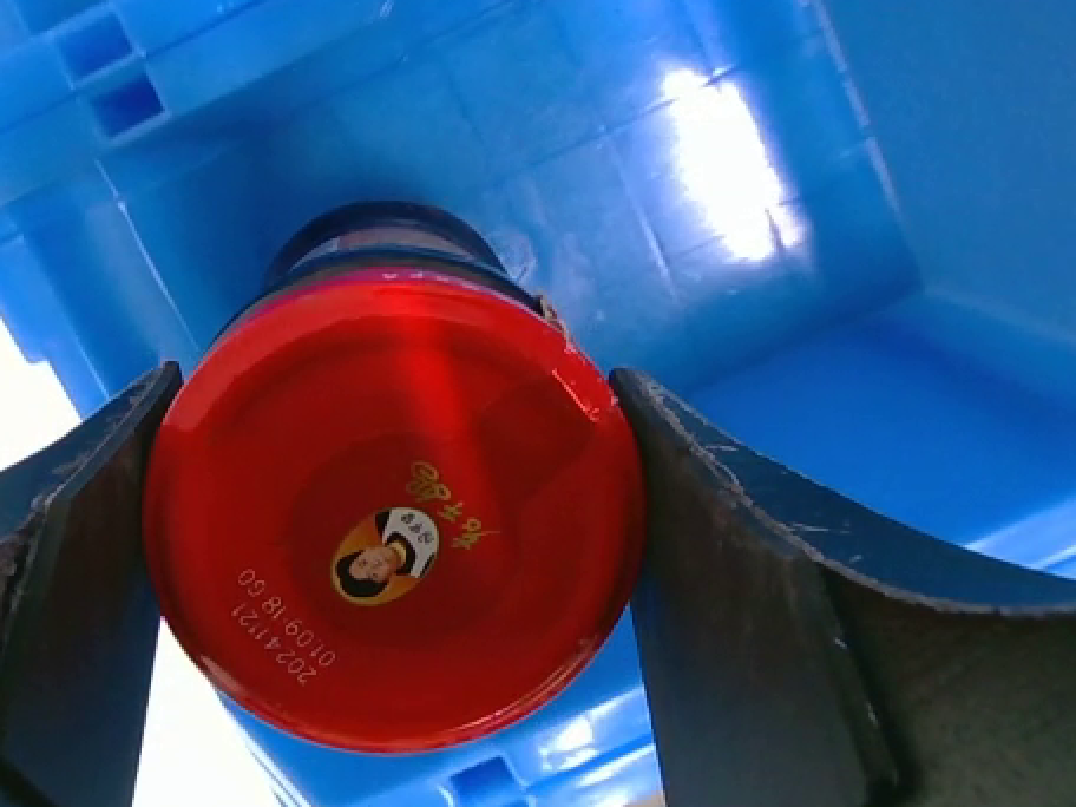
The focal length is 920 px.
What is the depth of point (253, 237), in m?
0.266
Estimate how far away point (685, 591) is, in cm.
9.6
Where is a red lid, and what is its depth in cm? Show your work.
Location: (392, 501)
Edges: (145, 512), (643, 512)
Apparent size = 643 - 145 = 498 px
Actual size ≈ 6.3 cm
Distance = focal length × actual size / apparent size = 920 × 6.3 / 498 = 11.6 cm
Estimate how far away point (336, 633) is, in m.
0.119
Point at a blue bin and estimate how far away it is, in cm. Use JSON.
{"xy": [753, 10], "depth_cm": 25.5}
